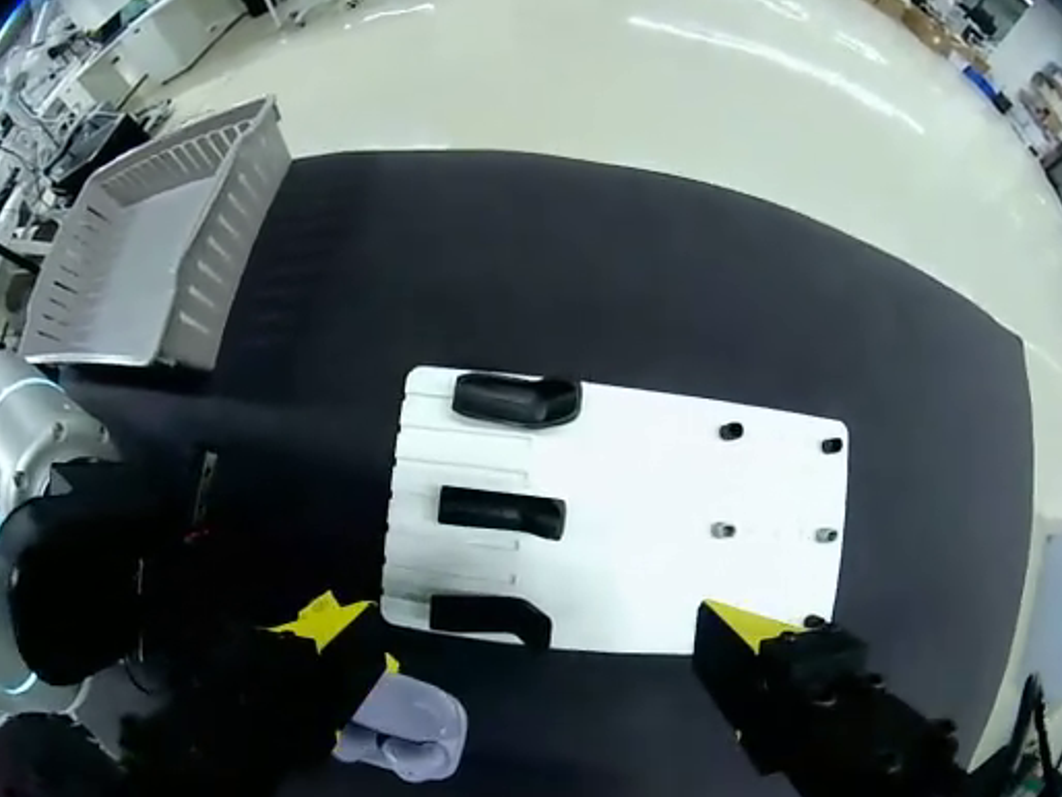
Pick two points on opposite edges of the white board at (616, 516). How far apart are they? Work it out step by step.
Actual size ≈ 15.6 cm
Edge pixels: (601, 650), (631, 390)
Size in the image = √((631 - 601)² + (650 - 390)²) = 262 px
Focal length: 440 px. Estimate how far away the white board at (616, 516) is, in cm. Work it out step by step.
Distance from the camera = focal length × actual size / size in the image = 440 × 15.6 / 262 = 26.2 cm
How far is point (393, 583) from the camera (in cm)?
23.9
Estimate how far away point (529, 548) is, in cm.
24.4
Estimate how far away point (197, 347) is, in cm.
23.0
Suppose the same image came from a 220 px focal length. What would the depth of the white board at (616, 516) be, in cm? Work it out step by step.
Distance from the camera = focal length × actual size / size in the image = 220 × 15.6 / 262 = 13.1 cm
